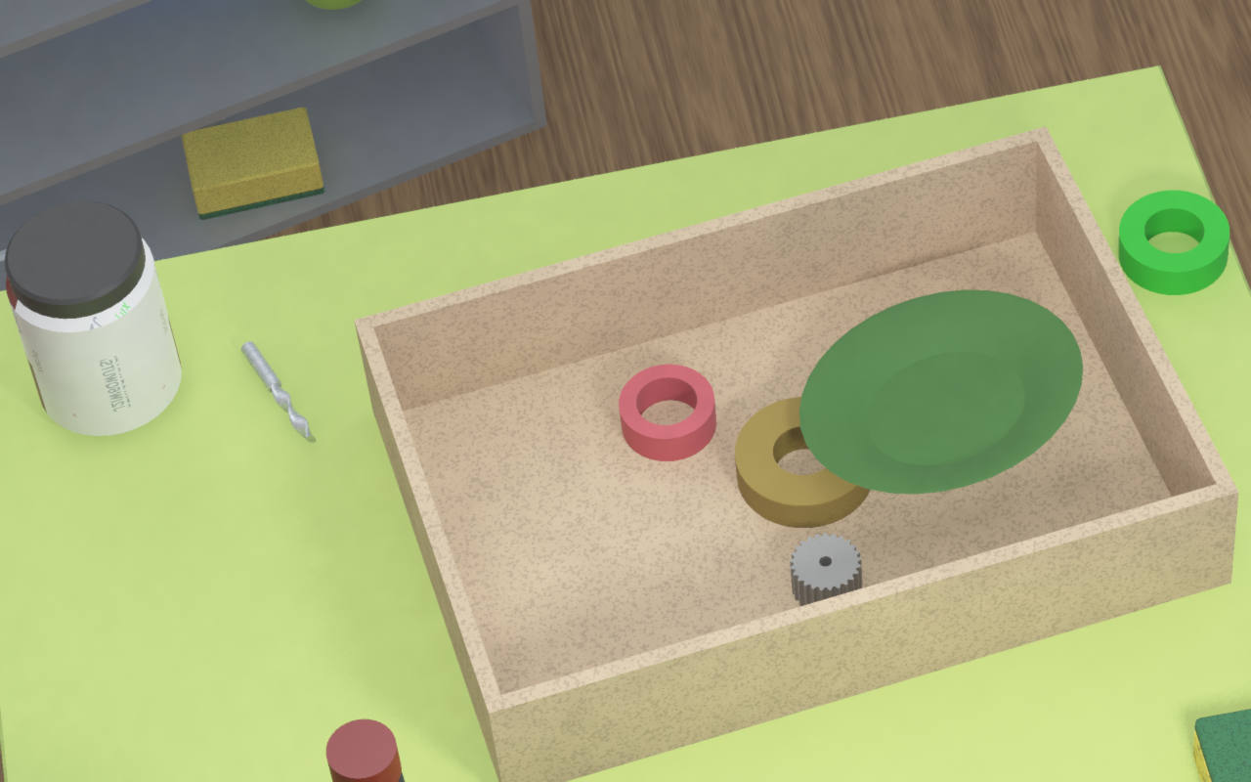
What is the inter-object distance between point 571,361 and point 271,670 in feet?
0.79

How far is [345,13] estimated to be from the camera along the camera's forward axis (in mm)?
2989

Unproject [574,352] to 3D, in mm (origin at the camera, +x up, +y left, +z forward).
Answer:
(21, 27, 1984)

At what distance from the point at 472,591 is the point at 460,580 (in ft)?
0.28

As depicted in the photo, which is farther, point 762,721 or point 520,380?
point 520,380

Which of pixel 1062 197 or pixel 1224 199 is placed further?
pixel 1224 199

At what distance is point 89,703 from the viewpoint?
73.94 inches

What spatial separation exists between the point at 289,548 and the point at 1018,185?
17.04 inches

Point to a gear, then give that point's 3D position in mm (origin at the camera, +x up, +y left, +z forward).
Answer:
(824, 569), at (-89, -99, 1865)

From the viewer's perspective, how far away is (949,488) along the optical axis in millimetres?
1849

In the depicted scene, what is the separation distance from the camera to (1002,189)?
1.99m

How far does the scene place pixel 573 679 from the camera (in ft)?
5.82

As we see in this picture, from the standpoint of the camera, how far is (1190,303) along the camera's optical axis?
78.25 inches

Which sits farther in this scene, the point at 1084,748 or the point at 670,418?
the point at 670,418

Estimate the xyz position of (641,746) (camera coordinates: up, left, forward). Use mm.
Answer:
(-174, -8, 1823)

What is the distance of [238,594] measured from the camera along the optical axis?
6.279 ft

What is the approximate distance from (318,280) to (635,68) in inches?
44.60

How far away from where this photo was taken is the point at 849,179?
2063 millimetres
